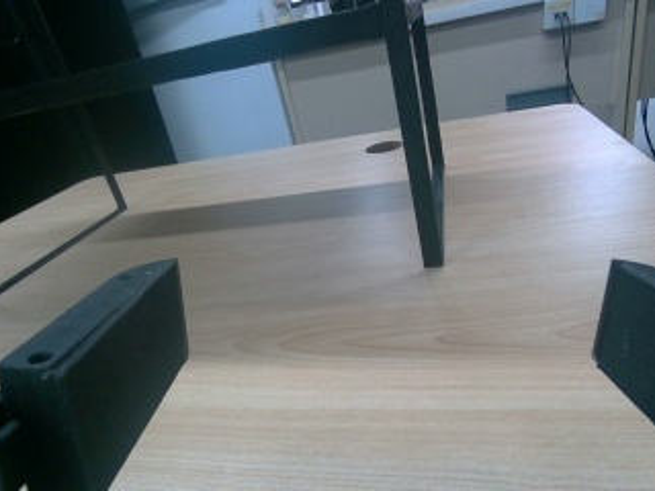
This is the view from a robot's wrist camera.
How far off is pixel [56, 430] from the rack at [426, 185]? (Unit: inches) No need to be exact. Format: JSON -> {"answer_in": 9}
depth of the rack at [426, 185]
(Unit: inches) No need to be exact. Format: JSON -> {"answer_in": 10}
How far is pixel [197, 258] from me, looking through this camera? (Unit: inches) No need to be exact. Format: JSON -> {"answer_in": 15}
